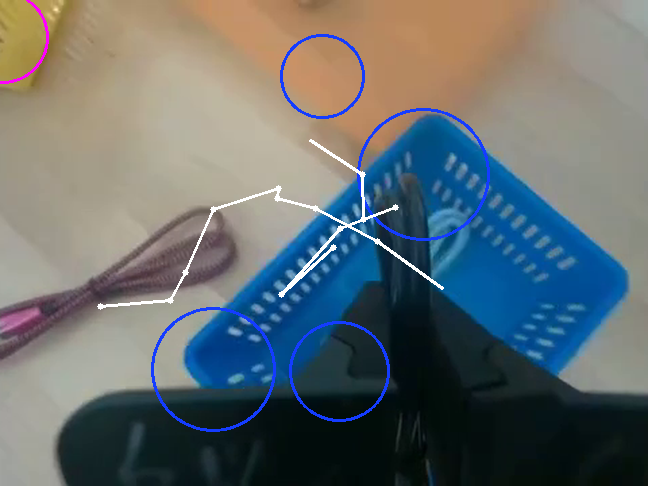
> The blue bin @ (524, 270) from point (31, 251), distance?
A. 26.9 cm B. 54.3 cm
A
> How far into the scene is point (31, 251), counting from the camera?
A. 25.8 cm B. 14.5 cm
A
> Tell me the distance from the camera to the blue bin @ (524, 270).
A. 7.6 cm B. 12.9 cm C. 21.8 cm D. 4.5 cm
C
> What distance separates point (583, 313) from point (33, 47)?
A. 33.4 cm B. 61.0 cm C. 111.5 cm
A
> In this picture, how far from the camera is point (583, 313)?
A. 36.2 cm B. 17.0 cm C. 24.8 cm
B
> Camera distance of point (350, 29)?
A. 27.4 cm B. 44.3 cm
A
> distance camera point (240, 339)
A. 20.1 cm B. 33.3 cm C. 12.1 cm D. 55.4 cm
A
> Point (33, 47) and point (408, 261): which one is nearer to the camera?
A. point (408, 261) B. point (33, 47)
A
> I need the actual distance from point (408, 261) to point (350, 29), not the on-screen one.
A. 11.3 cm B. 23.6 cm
B
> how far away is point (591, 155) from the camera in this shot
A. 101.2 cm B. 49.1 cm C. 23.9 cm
C
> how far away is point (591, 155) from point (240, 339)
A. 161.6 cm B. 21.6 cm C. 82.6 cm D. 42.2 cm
B
